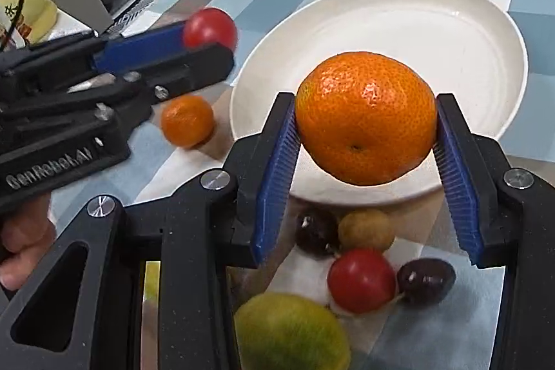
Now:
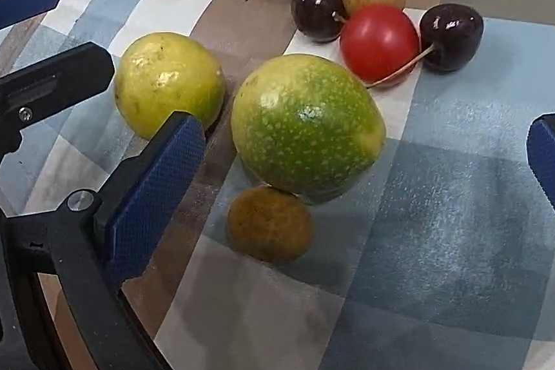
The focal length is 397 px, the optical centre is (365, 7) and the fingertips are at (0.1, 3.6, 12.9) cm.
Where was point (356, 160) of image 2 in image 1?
out of view
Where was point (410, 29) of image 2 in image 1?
[387, 276]
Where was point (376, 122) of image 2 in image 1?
[339, 360]
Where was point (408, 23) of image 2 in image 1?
[387, 270]
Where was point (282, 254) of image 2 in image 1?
out of view
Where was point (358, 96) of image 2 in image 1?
[327, 341]
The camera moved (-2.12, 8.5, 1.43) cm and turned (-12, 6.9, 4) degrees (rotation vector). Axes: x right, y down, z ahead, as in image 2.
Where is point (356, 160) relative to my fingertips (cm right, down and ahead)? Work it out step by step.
Match in image 1: out of view, so can't triangulate
Depth by eye ≈ 12.6 cm
Right of the camera ≈ -0.3 cm
Down from the camera ≈ 5.1 cm
Offset = (right, down, depth) - fingertips = (-0.3, 5.1, 12.6) - (0.1, 3.6, 12.9) = (-0.4, 1.5, -0.3) cm
Would closing now pinch that exact spot? maybe
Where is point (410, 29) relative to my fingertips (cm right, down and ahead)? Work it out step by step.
Match in image 1: (387, 276)
Lens distortion: too large to triangulate
Depth by eye ≈ 16.8 cm
Right of the camera = (x - centre x) × depth / focal length = (410 - 365) × 16.8 / 397 = 1.9 cm
Down from the camera = (y - centre y) × depth / focal length = (29 - 7) × 16.8 / 397 = 0.9 cm
Offset = (right, down, depth) - fingertips = (1.9, 0.9, 16.8) - (0.1, 3.6, 12.9) = (1.8, -2.7, 3.9) cm
Would closing now pinch that exact spot? no
